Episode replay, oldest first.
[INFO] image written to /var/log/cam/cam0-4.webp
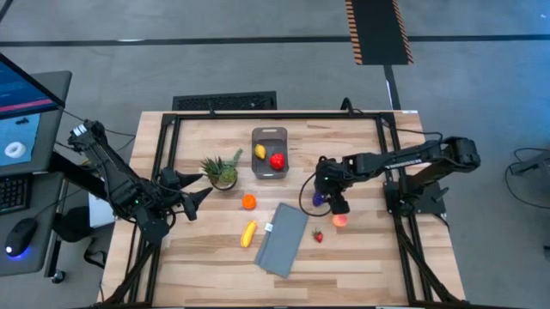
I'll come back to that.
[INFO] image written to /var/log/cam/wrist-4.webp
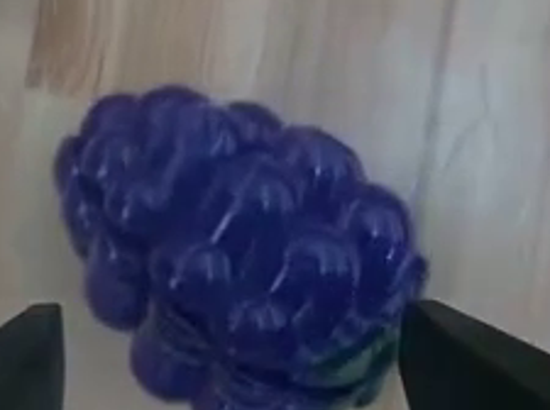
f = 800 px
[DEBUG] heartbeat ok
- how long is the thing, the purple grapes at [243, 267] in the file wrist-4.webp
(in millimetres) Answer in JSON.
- {"estimate_mm": 63}
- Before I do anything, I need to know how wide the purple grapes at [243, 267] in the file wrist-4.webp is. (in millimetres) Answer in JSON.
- {"estimate_mm": 43}
